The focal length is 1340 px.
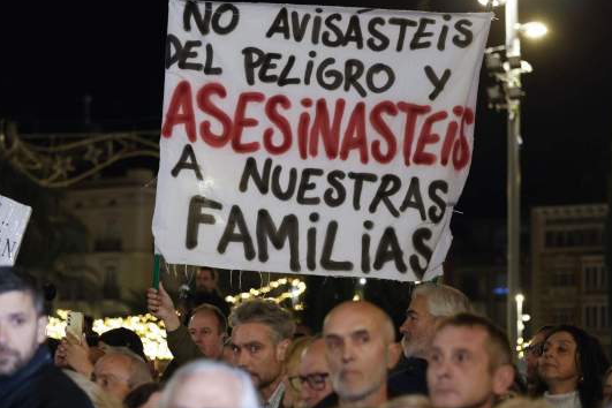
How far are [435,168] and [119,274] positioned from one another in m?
68.2

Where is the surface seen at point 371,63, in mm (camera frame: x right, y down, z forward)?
(373, -794, 7627)

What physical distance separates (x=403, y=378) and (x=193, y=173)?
5.86 ft

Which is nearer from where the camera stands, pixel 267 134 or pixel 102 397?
pixel 102 397

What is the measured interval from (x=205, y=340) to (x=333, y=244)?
144 centimetres

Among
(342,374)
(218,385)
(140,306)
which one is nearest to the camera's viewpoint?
(218,385)

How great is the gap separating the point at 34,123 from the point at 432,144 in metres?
38.0

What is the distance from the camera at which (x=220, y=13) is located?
25.0 ft

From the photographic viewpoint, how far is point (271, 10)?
7667 millimetres

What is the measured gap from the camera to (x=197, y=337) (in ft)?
27.4

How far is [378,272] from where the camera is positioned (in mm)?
7256

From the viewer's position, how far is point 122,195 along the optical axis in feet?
241

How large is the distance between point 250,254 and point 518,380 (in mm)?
1586

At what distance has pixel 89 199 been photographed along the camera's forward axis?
7421cm

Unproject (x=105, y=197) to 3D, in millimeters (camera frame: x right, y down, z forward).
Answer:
(-11042, -349, 73903)

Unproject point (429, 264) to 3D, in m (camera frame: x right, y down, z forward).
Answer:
(0.67, 0.33, 7.32)

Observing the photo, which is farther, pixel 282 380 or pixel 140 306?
pixel 140 306

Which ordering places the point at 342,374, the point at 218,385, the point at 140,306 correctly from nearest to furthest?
the point at 218,385 < the point at 342,374 < the point at 140,306

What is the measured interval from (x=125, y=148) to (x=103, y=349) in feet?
50.4

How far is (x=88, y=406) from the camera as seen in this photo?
4.94 metres

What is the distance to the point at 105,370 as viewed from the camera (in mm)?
6902

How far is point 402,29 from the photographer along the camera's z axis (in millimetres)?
7665

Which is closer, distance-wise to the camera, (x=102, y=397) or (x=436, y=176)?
(x=102, y=397)
